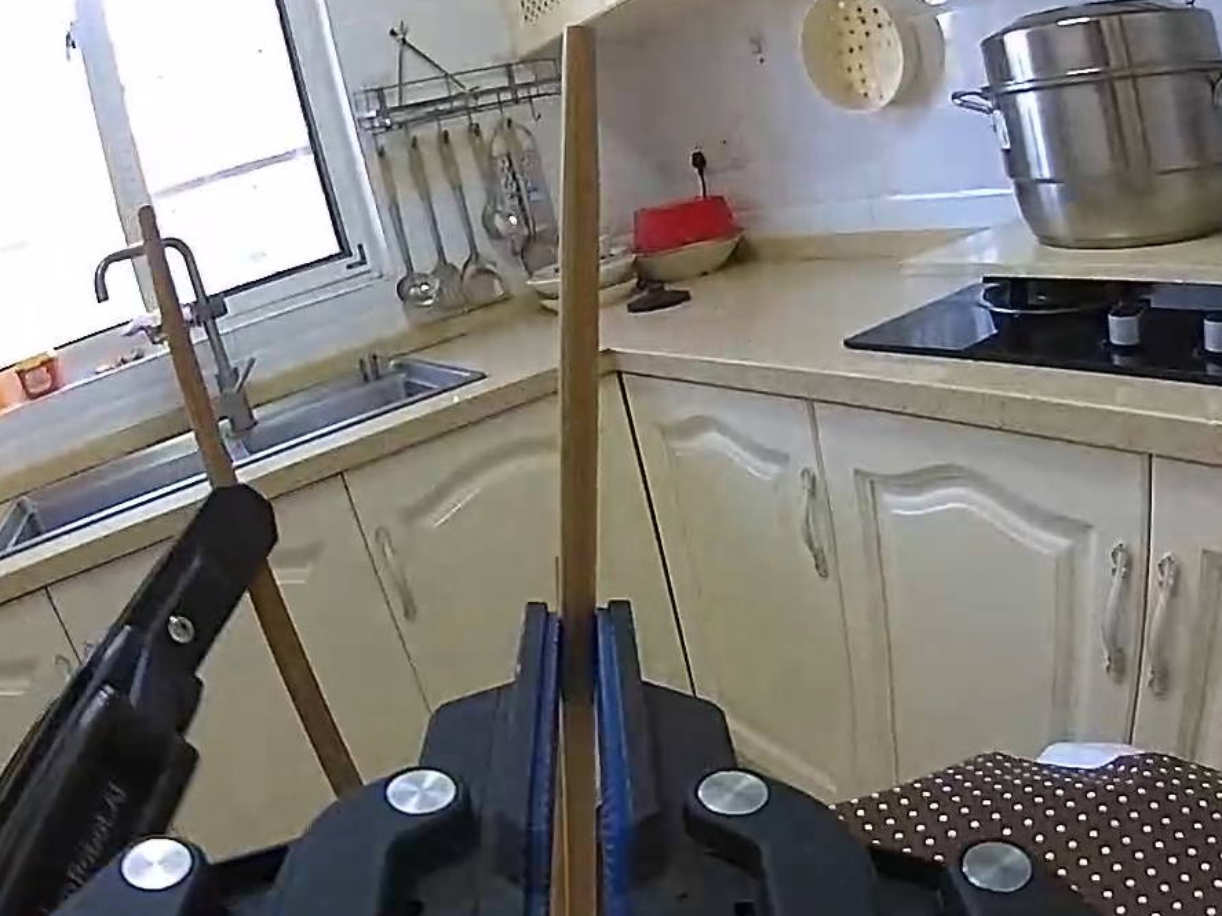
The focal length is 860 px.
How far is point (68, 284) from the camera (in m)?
1.266
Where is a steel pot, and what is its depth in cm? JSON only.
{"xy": [1111, 102], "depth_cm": 57.1}
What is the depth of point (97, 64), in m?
1.244
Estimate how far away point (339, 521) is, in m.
0.991
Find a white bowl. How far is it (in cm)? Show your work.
Position in the image: (697, 258)
Endpoints: (640, 271), (735, 251)
Size in the image = √((735 - 640)² + (271 - 251)²) = 97 px
Actual size ≈ 17.9 cm
Depth = focal length · actual size / size in the image = 860 · 17.9 / 97 = 158.7 cm
